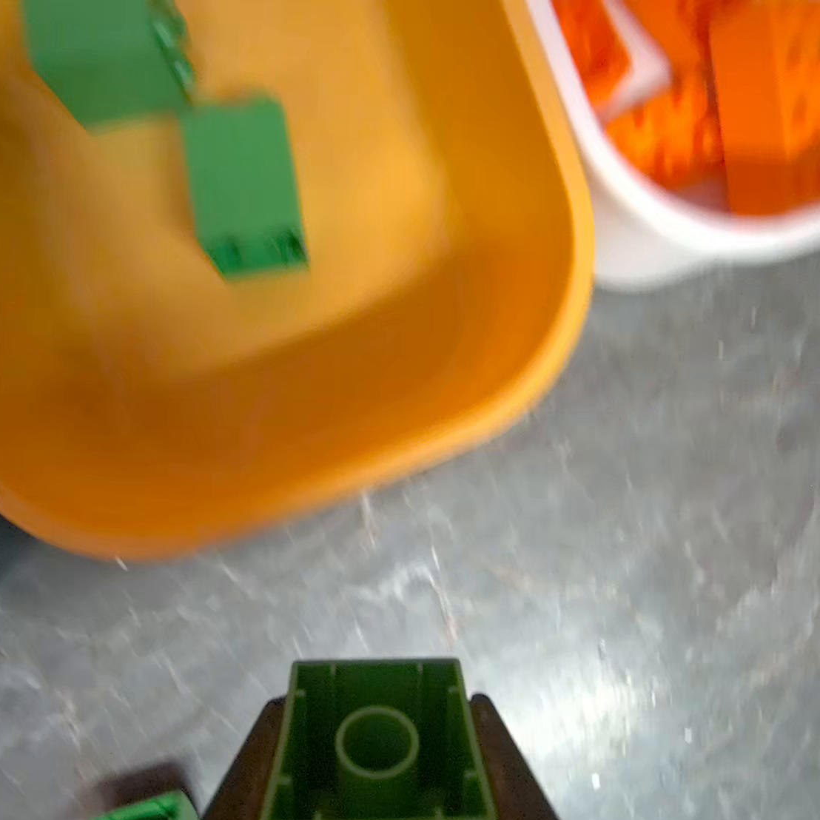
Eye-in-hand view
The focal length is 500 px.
Prompt: Pick the orange plastic brick at (660, 134) as your reference: is the small green plastic brick at (236, 137) to the left or to the right in the frame?
Response: Left

Prompt: Is the small green plastic brick at (236, 137) thinner than 5 cm in width? Write 1 for yes and 0 for no.
Response: 1

